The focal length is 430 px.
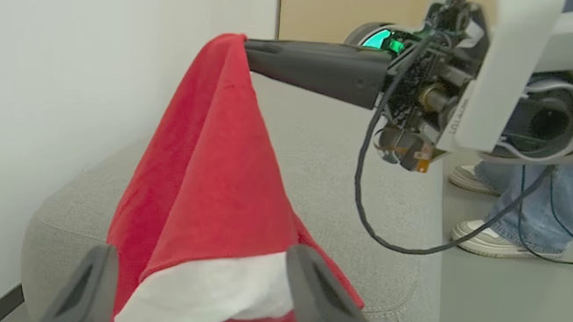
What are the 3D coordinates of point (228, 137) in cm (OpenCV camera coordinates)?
(-2.7, -1.1, 19.8)

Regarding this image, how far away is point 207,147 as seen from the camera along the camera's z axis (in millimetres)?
196

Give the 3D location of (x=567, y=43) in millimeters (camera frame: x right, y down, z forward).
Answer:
(131, -54, 232)

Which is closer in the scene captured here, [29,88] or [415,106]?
[415,106]

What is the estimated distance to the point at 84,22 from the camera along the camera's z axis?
949mm

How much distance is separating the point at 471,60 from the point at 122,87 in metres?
1.035

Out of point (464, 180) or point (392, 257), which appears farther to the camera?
point (464, 180)

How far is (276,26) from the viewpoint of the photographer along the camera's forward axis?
2.090 metres

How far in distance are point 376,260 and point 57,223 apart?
0.421 metres

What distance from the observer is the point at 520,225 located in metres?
1.103

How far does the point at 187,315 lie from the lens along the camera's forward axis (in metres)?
0.171

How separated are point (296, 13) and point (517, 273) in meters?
1.339

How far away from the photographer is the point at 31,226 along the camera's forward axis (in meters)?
0.555

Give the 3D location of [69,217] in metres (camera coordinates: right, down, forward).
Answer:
(-0.299, 0.075, 0.547)

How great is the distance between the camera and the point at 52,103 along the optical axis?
87.9 cm

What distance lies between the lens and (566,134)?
24.2 cm

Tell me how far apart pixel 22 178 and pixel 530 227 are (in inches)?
45.88

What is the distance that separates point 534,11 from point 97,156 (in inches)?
40.16

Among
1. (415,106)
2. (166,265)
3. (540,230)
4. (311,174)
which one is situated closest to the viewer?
(166,265)

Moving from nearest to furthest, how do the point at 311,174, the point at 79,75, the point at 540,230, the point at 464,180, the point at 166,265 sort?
the point at 166,265 < the point at 311,174 < the point at 79,75 < the point at 540,230 < the point at 464,180

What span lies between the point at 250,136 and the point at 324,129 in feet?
2.101

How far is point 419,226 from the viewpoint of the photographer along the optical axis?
592mm

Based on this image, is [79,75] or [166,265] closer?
[166,265]
